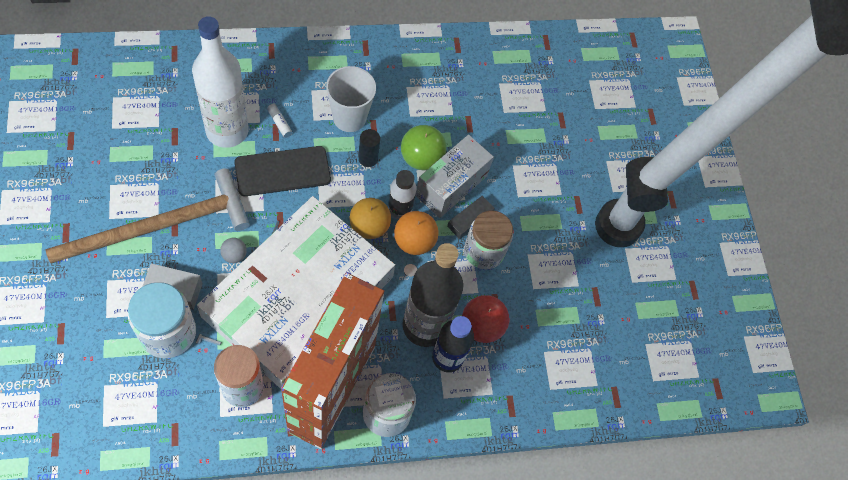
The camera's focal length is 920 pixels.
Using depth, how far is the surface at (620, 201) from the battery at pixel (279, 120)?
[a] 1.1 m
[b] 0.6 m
b
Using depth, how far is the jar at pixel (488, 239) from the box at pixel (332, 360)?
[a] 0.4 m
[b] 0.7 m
a
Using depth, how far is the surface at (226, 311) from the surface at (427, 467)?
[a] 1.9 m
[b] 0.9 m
b
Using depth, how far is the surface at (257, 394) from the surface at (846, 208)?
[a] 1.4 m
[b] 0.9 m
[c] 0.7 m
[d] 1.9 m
d
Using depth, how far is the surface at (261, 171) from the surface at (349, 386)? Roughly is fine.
0.4 m
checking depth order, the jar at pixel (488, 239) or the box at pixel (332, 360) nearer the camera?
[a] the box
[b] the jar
a
